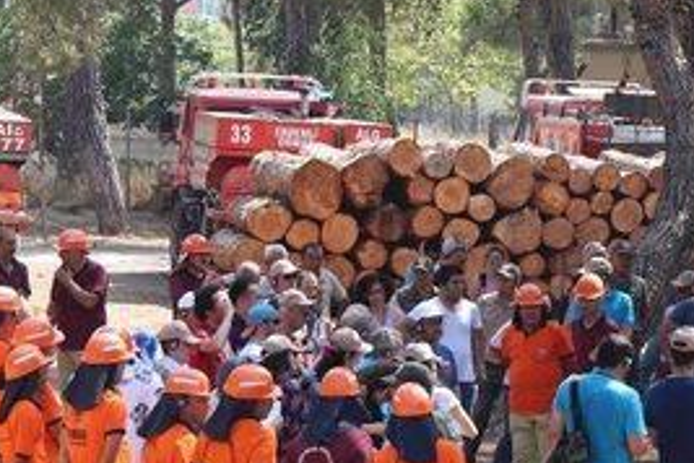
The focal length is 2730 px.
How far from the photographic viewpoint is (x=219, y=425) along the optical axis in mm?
12135

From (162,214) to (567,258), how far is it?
26.7 metres

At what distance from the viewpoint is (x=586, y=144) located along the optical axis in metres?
33.2

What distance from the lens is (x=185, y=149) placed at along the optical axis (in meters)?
31.9

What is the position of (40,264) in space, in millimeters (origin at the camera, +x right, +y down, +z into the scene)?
(-4053, 429, 36023)

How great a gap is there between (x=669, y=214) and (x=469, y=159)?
1899 millimetres

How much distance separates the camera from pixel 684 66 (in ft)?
74.9

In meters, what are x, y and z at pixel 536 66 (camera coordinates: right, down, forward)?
(3.86, -3.35, 55.48)

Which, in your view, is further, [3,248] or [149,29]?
[149,29]

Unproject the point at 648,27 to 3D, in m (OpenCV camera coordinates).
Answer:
(2.45, -1.66, 22.19)

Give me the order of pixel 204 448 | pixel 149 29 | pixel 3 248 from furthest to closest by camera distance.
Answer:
pixel 149 29, pixel 3 248, pixel 204 448

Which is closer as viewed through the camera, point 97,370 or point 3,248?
point 97,370

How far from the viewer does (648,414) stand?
14.0m

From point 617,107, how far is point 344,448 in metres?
23.6

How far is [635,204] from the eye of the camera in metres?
24.0

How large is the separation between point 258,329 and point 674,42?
821 centimetres

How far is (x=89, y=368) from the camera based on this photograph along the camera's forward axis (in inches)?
508

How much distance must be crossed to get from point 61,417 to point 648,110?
22.1 m

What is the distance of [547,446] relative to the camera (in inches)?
701

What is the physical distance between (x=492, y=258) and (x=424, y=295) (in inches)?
39.4

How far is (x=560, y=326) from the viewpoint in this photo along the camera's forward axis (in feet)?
58.9

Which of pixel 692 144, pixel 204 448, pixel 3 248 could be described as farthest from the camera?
pixel 692 144

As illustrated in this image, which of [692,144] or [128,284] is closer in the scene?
[692,144]
